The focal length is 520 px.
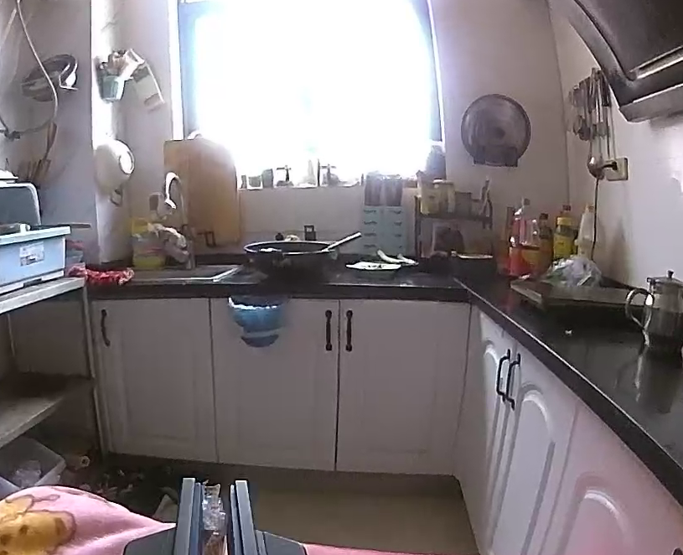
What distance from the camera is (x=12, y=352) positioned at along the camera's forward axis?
5.304ft

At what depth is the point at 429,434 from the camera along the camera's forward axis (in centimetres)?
162.3

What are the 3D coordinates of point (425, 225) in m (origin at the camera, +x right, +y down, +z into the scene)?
(0.336, -0.211, 2.025)

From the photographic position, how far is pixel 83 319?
1573 millimetres

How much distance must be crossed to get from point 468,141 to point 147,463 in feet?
5.80

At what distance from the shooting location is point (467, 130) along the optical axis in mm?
2012

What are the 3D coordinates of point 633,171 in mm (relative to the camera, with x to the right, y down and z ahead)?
(981, -383, 1485)

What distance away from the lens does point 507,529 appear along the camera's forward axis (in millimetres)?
1026

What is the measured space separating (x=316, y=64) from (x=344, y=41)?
173mm

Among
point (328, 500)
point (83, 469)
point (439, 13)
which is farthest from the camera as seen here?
point (439, 13)

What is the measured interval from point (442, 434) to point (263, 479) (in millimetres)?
636

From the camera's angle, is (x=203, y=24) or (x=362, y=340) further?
(x=203, y=24)

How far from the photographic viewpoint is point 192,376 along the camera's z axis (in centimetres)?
162.3

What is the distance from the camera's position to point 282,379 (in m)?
1.61

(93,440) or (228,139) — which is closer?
(93,440)

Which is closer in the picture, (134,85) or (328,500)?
(328,500)

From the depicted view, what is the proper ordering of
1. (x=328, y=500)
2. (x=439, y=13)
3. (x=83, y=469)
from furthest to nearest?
1. (x=439, y=13)
2. (x=328, y=500)
3. (x=83, y=469)

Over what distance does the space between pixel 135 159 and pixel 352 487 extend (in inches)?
62.70

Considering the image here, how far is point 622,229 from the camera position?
62.43 inches

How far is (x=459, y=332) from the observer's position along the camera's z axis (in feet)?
5.17

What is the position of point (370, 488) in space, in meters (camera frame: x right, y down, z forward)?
(0.120, 0.697, 1.636)

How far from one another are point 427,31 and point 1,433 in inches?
87.77

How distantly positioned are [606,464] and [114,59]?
2134mm
